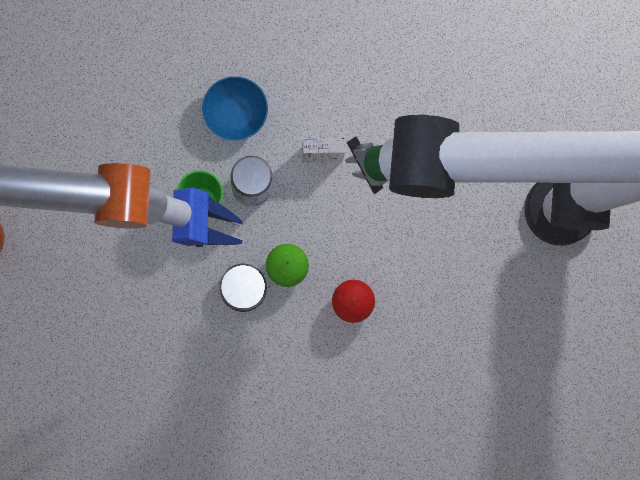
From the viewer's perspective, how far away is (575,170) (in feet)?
6.471

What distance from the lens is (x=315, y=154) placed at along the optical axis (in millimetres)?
2393

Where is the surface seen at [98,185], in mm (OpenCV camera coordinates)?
(-314, -77, 1892)

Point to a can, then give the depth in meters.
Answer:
[251,181], 2.342 meters

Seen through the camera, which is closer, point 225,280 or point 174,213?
point 174,213

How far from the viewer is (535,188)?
8.007 feet

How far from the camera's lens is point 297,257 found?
2370 millimetres

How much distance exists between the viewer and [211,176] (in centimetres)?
235.9

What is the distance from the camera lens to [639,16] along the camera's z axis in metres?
2.533

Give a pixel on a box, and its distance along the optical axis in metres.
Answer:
[323, 149], 2.384 metres

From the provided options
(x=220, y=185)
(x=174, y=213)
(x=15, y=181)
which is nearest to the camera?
(x=15, y=181)

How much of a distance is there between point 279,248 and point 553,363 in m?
0.543

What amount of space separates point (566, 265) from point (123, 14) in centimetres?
94.4

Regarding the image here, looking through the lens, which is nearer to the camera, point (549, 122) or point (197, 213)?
point (197, 213)

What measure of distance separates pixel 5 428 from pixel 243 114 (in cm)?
71.0

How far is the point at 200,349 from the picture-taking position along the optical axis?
240.6 cm

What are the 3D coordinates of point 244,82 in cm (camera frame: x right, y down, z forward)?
(-13.9, -28.9, 244.9)

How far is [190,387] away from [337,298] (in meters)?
0.310

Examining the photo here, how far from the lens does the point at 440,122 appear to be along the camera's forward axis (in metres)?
2.033
